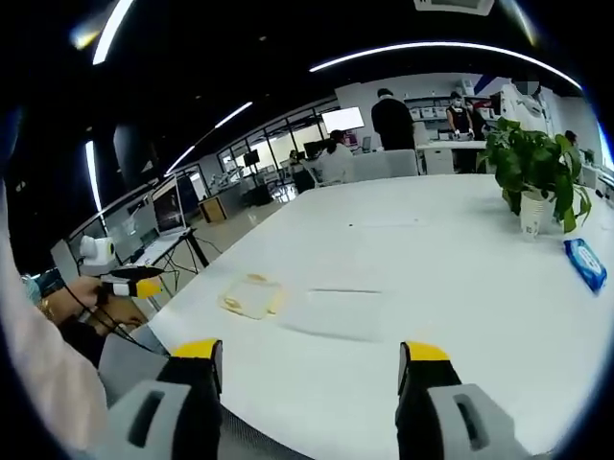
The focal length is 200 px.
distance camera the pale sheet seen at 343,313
34.1 cm

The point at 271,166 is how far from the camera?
532.8 cm

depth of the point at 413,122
183.3 cm

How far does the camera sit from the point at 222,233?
377.6 cm

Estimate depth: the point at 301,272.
49.4 cm

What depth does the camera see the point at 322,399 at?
21.3 cm

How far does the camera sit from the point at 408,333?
25.9 cm

